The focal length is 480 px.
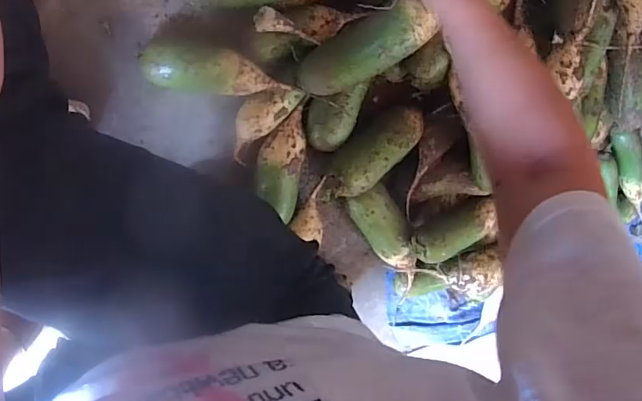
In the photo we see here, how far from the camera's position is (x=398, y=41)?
0.52 metres

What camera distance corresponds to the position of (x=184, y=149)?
2.066ft

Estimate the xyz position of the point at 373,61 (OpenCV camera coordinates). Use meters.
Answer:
(0.062, -0.155, 0.528)

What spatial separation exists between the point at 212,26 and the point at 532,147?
42.1cm

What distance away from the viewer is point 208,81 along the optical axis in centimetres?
55.8

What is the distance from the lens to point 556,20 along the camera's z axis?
1.856ft

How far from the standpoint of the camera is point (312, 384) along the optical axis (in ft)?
0.70

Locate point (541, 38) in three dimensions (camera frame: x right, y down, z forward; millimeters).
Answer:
(325, -223, 615)

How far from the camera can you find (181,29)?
1.875 feet

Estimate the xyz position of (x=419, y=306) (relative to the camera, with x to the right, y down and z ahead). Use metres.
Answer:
(0.186, 0.194, 0.867)

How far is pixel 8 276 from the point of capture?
258 mm

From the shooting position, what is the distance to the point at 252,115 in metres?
0.60

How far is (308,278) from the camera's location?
1.321 feet
